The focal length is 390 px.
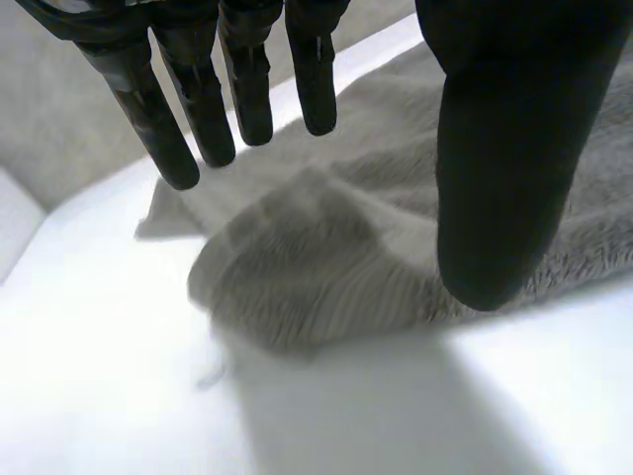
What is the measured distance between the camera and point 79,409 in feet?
0.74

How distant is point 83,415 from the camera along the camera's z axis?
21.9 centimetres

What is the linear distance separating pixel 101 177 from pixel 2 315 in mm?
336

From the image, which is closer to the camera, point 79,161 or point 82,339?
point 82,339

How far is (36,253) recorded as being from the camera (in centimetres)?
50.1

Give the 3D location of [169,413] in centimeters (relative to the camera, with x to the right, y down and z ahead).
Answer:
(-7.4, 8.6, 19.3)

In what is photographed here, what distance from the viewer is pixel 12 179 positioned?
2.019ft

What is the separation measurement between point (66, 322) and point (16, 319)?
0.303ft

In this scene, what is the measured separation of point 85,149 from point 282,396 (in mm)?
635

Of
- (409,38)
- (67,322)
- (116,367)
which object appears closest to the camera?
(116,367)

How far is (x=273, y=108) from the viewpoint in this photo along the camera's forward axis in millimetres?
579

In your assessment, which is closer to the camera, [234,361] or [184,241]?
[234,361]

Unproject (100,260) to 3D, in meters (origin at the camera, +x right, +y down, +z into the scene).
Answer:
(-0.221, 0.020, 0.393)

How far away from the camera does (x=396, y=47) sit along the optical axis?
22.35 inches

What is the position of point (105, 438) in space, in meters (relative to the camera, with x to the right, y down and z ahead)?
(-0.109, 0.102, 0.198)

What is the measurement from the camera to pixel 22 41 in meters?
0.55

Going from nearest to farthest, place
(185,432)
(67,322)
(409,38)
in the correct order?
(185,432), (67,322), (409,38)

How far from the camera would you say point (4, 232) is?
524 mm

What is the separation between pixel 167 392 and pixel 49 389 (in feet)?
0.36

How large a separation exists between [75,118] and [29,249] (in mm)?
227

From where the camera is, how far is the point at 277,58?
0.67 metres

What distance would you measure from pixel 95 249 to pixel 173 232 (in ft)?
0.39

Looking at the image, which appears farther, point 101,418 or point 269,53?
point 269,53
